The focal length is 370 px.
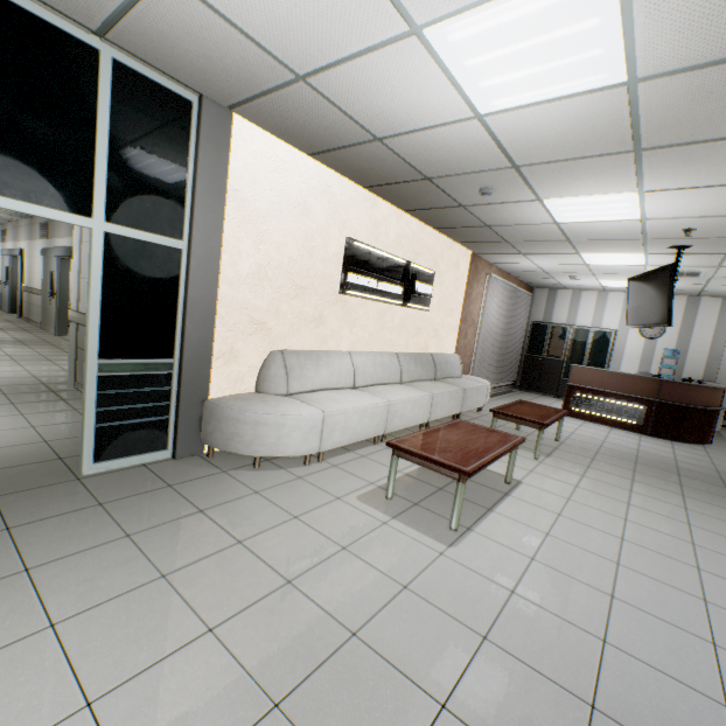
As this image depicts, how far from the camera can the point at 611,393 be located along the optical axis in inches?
316

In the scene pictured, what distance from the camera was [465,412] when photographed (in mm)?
7537

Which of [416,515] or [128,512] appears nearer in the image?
[128,512]

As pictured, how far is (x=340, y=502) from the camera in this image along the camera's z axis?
3.22 meters

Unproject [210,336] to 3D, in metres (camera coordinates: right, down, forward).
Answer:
(-1.50, -0.26, 3.65)

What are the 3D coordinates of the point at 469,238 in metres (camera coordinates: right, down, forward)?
(1.96, -2.28, 6.90)

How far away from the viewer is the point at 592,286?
1036 cm

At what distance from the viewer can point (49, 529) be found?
2.35 metres

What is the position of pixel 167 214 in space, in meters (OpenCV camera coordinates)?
(-1.71, -1.30, 3.24)

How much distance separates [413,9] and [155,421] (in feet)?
11.9

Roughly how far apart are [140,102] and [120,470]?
9.96 ft

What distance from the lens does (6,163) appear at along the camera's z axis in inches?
95.3

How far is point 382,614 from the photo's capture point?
2.05 metres

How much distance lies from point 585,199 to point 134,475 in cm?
549

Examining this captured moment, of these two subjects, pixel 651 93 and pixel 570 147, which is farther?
pixel 570 147

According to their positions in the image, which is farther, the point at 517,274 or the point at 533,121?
the point at 517,274

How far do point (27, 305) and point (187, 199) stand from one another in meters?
13.1

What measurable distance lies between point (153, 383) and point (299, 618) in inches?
96.2

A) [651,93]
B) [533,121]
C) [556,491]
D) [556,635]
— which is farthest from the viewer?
[556,491]

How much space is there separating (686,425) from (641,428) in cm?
74

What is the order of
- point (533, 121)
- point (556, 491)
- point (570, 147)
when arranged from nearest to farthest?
point (533, 121) → point (570, 147) → point (556, 491)

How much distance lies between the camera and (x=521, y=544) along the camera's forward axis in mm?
2961

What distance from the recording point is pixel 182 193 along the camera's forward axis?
10.9 ft
